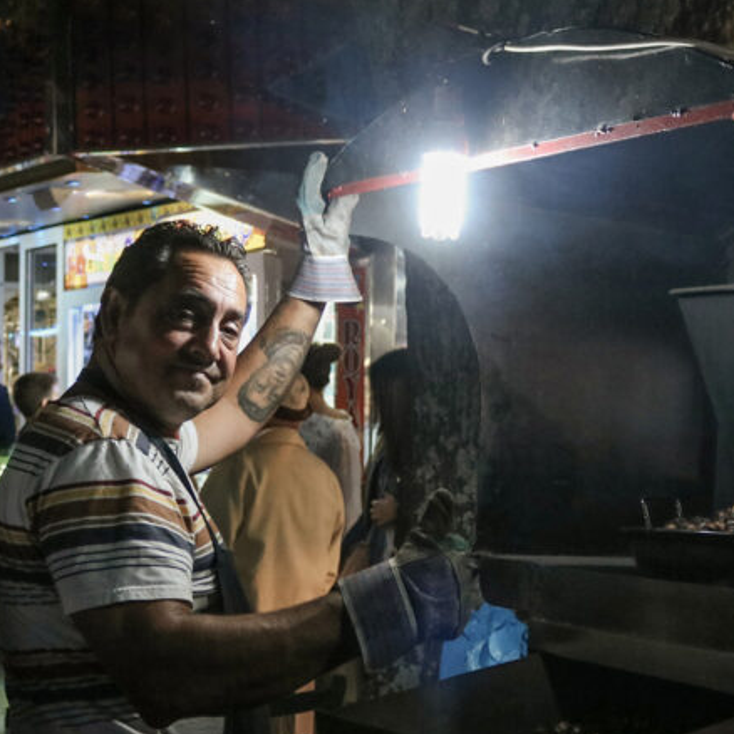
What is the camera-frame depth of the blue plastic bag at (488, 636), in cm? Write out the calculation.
Opposite edges: (440, 654), (528, 631)
True size across the view ≈ 34.6 cm
Apparent size = sqrt((528 - 440)^2 + (654 - 631)^2) = 91 px
Focal length ≈ 1160 px
Distance = focal length * true size / apparent size = 1160 * 34.6 / 91 = 441.1 cm
